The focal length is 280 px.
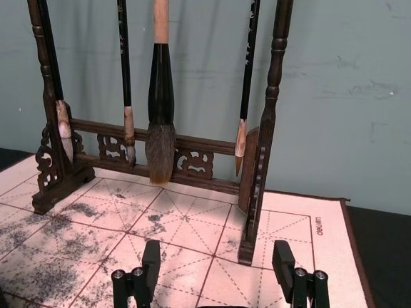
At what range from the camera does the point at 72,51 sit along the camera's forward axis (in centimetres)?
42.0

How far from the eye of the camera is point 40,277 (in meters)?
0.256

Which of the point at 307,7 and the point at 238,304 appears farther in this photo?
the point at 307,7

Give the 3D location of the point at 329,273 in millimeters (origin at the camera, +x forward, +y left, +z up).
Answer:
(267, -120, -116)

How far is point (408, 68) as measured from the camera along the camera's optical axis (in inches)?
12.58

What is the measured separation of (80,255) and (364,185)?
1.200 ft

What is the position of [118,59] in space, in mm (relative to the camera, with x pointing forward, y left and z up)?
(407, 125, 138)

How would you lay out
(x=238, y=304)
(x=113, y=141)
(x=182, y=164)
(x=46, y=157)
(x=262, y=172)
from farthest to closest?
(x=46, y=157) > (x=113, y=141) > (x=182, y=164) > (x=262, y=172) > (x=238, y=304)

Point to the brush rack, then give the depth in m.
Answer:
[255, 196], 0.277 m

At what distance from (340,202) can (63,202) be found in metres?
0.366

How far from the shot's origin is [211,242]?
30.4 centimetres

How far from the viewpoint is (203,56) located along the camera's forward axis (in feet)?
1.224

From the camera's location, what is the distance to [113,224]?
1.067ft

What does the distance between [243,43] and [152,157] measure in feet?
0.617

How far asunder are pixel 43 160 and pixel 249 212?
0.828 ft

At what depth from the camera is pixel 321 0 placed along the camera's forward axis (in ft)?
1.036

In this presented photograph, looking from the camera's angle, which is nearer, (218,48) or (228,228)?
(228,228)

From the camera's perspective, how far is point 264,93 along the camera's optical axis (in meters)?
0.370
